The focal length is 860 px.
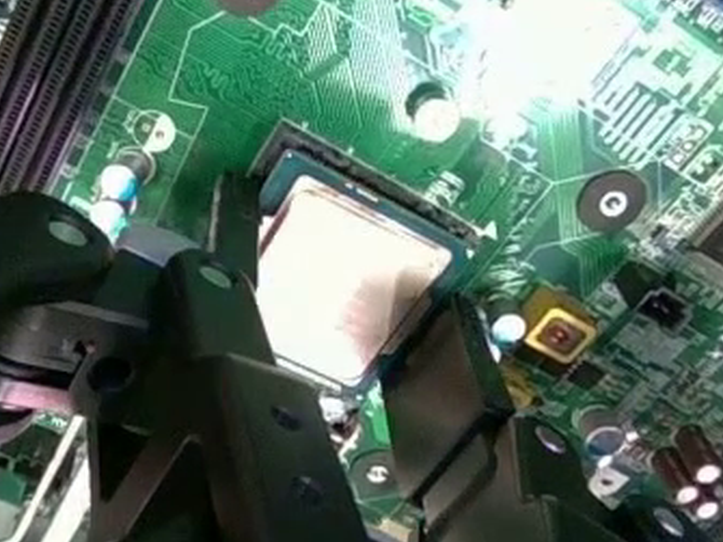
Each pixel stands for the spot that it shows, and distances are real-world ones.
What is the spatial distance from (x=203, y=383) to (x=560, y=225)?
9.2cm

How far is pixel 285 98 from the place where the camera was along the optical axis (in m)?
0.144

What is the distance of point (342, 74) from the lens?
0.471ft

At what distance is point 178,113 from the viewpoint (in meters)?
0.144

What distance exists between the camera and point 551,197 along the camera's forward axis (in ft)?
0.520

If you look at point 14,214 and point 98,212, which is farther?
point 98,212

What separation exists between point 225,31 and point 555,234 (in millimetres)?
70

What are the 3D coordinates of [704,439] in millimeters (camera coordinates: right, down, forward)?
(72, 36, 186)

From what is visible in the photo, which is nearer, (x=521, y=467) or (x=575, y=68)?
(x=521, y=467)

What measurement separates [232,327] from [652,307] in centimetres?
9.1

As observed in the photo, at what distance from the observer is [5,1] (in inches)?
5.15

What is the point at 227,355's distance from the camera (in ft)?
0.303

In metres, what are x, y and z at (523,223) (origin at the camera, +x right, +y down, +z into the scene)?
(0.029, -0.008, 0.160)

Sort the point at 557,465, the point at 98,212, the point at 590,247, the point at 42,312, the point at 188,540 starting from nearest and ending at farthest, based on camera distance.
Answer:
the point at 188,540, the point at 42,312, the point at 557,465, the point at 98,212, the point at 590,247

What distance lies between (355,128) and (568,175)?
0.039m

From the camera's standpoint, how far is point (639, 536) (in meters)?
0.121

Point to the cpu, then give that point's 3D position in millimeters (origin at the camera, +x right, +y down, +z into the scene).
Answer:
[344, 273], at (-3, 1, 152)

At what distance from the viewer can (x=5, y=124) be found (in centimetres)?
13.7
